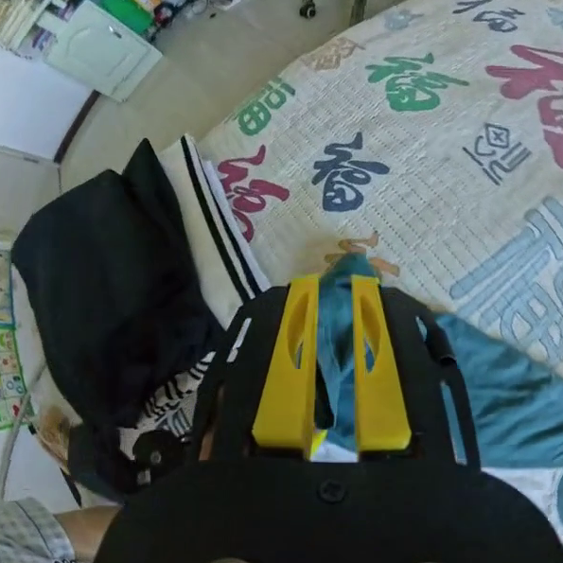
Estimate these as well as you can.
Tell me how far into the scene the spot at pixel (300, 218) sits, measured from the camera. Use centimetres.
roughly 26.9 cm
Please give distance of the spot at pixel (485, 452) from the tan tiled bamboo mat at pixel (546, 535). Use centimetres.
can't see any tan tiled bamboo mat
